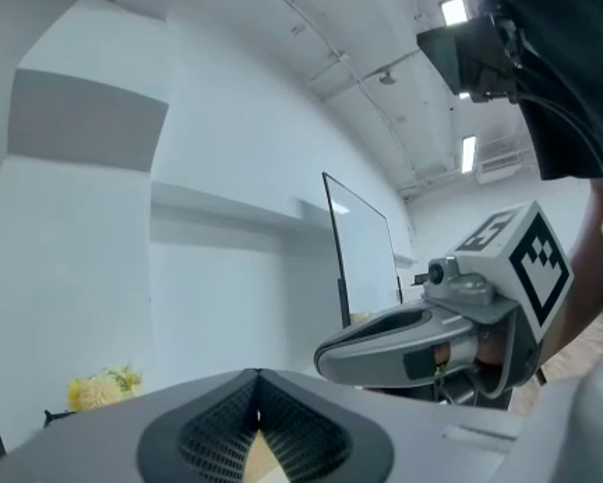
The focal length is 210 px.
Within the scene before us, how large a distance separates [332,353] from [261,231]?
933 millimetres

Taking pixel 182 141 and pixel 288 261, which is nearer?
pixel 182 141

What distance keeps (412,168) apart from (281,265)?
3.559m

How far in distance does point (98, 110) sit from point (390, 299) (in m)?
1.831

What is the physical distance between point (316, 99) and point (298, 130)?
0.825m

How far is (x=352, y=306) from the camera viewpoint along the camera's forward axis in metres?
0.992

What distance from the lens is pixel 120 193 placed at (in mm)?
401

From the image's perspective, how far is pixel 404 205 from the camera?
437.7 centimetres

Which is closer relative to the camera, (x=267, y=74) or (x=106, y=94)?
(x=106, y=94)

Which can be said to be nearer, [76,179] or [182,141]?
[76,179]

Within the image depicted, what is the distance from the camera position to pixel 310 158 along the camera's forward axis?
1.379 meters

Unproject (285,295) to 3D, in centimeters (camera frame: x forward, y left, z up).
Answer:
(105.7, 7.8, -27.6)

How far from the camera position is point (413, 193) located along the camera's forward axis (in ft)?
14.491

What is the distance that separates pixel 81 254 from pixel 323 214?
1175mm

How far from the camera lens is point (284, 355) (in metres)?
0.952

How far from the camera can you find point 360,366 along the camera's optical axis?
0.115m

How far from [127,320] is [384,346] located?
1.653 feet

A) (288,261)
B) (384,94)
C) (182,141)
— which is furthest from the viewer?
(384,94)

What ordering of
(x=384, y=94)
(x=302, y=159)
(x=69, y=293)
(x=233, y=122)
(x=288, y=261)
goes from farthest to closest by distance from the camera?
(x=384, y=94)
(x=302, y=159)
(x=288, y=261)
(x=233, y=122)
(x=69, y=293)

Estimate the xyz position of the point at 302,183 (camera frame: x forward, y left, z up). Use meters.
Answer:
(1.192, -0.009, 0.328)

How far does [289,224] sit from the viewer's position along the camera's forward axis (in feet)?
3.638

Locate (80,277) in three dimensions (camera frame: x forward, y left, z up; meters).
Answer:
(0.286, 0.457, -0.064)

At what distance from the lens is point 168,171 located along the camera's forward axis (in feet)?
1.804
